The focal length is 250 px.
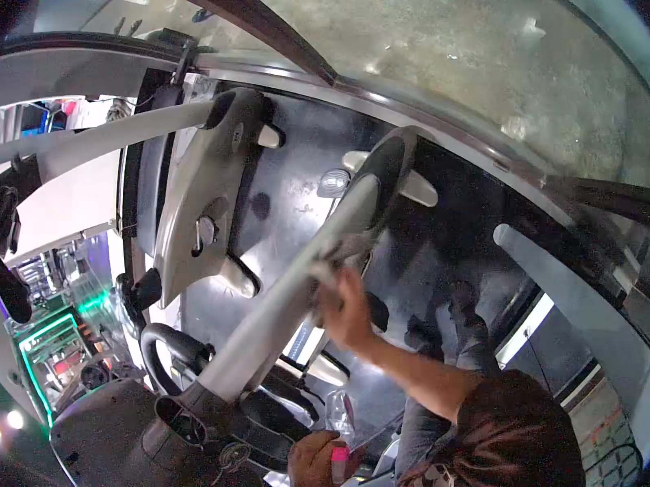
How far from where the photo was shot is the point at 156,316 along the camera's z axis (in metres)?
2.02

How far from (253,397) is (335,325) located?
0.542 feet

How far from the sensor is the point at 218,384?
9.91 inches

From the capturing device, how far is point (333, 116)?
102.1 centimetres

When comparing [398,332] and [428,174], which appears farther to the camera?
[398,332]

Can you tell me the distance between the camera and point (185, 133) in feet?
3.96

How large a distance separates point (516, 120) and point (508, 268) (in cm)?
69.0

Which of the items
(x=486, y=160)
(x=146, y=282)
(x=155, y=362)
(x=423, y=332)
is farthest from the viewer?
(x=423, y=332)

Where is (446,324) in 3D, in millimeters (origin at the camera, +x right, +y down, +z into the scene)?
(607, 406, 1107)

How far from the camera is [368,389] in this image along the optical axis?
1.62m

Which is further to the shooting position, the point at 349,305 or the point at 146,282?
the point at 146,282

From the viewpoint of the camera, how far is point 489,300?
1.02m

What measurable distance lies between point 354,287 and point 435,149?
0.79 m

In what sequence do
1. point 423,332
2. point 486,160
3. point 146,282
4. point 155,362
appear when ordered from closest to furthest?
1. point 155,362
2. point 486,160
3. point 146,282
4. point 423,332

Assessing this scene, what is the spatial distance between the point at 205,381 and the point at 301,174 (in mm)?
1096

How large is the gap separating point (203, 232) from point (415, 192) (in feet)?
3.19

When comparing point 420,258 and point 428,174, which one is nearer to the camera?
point 428,174

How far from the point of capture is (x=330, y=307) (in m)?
0.37

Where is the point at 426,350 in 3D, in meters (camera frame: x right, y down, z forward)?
(0.527, 0.562, 1.153)

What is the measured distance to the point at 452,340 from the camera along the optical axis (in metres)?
1.08

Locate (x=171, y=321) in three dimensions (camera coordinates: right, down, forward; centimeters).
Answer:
(-148.9, 74.5, 201.5)

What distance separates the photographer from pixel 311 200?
125.5cm

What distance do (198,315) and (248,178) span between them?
1318 mm
